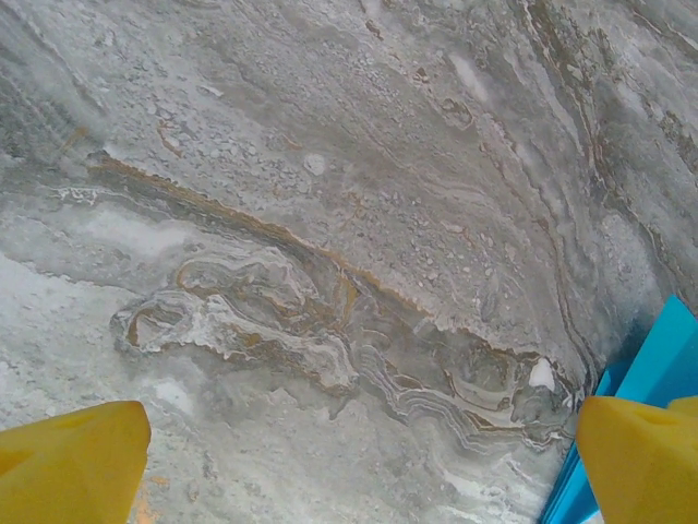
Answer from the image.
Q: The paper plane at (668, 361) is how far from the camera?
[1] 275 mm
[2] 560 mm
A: [1]
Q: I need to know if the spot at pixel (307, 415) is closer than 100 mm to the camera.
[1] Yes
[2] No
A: [2]
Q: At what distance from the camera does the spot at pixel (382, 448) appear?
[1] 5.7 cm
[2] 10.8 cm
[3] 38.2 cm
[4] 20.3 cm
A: [4]
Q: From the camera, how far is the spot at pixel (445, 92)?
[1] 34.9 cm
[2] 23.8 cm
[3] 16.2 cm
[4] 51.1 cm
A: [2]
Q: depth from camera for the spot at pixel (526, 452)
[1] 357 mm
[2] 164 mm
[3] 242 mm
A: [3]
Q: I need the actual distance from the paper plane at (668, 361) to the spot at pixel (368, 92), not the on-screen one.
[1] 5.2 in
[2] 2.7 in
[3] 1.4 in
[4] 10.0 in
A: [4]
